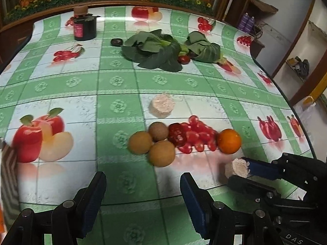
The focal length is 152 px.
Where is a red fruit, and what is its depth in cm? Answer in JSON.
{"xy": [177, 133], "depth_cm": 16.1}
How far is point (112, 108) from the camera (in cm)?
18.6
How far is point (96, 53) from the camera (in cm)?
25.1
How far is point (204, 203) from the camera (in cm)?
7.7
